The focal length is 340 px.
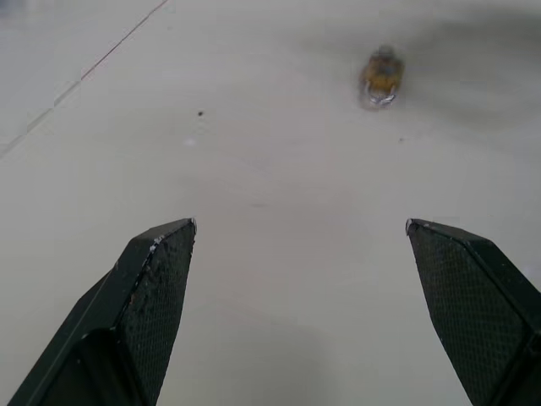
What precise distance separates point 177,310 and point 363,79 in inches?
7.48

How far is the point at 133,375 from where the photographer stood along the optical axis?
0.062 m

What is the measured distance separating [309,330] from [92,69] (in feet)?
0.718

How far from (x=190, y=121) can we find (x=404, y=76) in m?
0.141

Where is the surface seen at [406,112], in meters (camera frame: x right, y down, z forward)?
(0.082, -0.056, 0.202)

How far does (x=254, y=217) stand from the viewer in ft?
0.500

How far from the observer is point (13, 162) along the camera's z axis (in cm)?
18.1

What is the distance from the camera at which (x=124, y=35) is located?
0.241 metres

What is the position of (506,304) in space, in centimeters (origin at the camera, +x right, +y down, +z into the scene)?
(4.4, 1.8, 6.1)

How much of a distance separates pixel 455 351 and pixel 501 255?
0.024 metres

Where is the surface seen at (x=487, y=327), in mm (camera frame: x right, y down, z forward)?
(43, 24, 66)

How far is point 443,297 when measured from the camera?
0.267ft

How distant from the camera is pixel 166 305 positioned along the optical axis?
0.247 feet

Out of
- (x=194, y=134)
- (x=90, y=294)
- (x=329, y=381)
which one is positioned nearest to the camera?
(x=90, y=294)

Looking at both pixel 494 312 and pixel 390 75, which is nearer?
pixel 494 312

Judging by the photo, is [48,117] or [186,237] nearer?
[186,237]

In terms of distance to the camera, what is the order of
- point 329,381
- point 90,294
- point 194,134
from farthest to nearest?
1. point 194,134
2. point 329,381
3. point 90,294

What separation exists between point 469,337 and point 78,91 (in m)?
0.239

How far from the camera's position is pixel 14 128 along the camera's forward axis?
19.4cm

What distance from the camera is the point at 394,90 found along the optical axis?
8.28 inches

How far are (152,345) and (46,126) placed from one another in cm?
18.4

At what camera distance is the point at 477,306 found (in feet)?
0.226

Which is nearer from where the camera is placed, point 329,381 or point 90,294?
point 90,294
